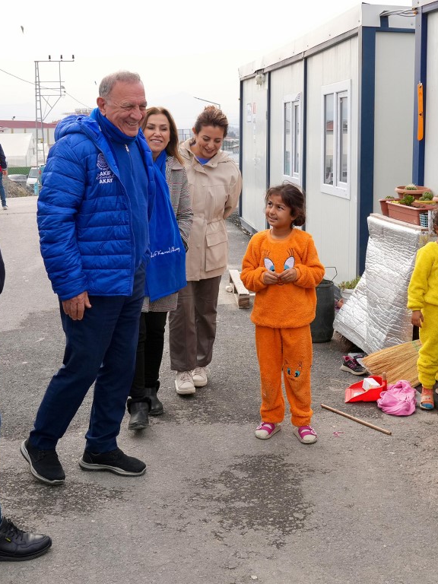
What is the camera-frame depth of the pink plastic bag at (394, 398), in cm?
598.0
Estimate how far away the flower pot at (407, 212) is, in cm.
716.4
